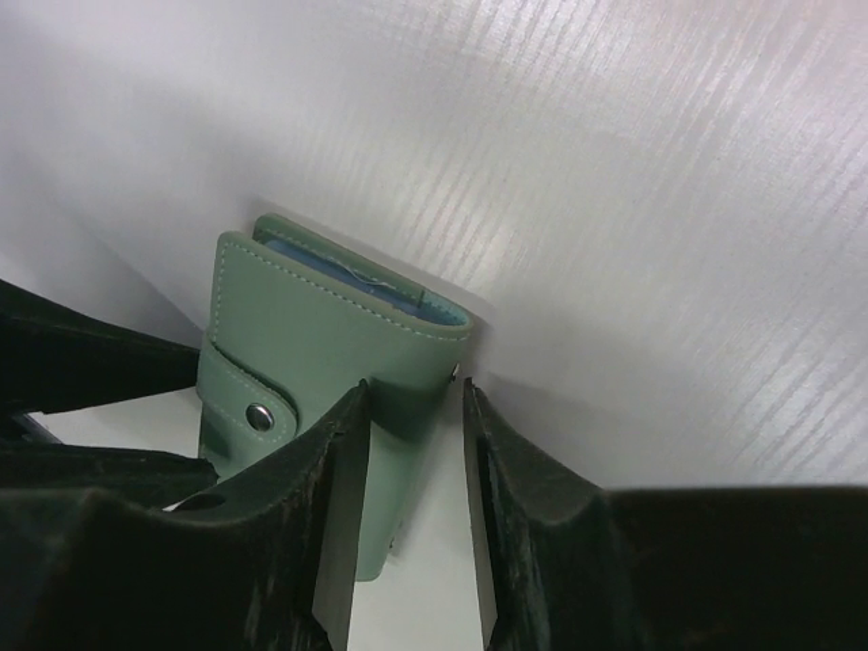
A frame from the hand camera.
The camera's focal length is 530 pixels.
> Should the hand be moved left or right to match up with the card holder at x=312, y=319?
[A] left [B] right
[A]
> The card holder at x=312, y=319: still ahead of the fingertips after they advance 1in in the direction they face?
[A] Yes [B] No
[B]
